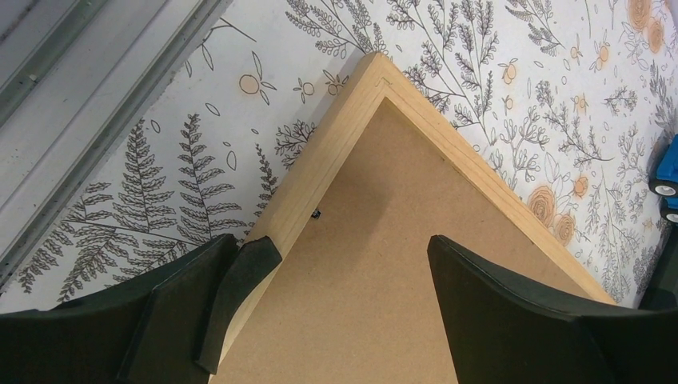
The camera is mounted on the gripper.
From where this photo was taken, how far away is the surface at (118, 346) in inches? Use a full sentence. The range from the camera to the surface at (118, 346) is 2.6in.
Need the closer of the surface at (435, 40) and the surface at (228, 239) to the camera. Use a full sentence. Comparing the surface at (435, 40) with the surface at (228, 239), the nearer to the camera is the surface at (228, 239).
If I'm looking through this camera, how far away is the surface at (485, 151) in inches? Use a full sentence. The distance between the camera and the surface at (485, 151) comes out to 8.8in.
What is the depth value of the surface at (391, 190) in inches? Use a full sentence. The camera sees the surface at (391, 190) at a depth of 7.1in.
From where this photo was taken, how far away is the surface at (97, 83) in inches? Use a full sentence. The estimated depth of the surface at (97, 83) from the camera is 5.0in.
